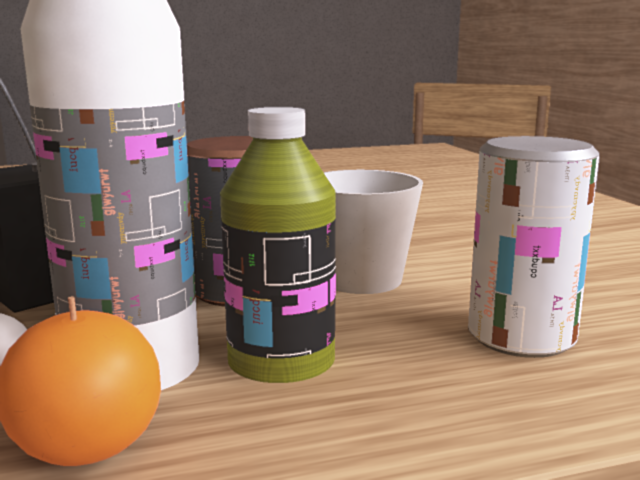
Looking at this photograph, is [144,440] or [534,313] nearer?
[144,440]

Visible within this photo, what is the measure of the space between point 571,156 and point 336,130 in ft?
11.16

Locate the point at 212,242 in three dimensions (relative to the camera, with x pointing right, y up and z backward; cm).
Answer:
(-7.3, -0.2, -46.6)

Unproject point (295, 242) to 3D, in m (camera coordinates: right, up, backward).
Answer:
(-0.013, -0.001, -0.355)

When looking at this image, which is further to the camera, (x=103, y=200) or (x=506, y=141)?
(x=506, y=141)

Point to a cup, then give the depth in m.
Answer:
(373,228), 0.481 m

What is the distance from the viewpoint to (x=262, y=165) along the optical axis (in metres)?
0.35

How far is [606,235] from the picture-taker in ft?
2.12

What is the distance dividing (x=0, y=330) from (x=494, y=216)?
272 mm

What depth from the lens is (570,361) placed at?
1.313 ft

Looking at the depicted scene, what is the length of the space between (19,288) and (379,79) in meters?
3.45

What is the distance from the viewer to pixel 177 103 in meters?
0.35

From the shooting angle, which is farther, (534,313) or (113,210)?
(534,313)

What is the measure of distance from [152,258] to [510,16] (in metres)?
3.49

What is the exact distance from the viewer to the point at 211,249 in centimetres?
46.7

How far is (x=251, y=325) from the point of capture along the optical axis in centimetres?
37.0

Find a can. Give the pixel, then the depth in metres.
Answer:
(531, 243), 0.382 metres

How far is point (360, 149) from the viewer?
112.6 cm

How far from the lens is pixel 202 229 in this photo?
46.7 centimetres
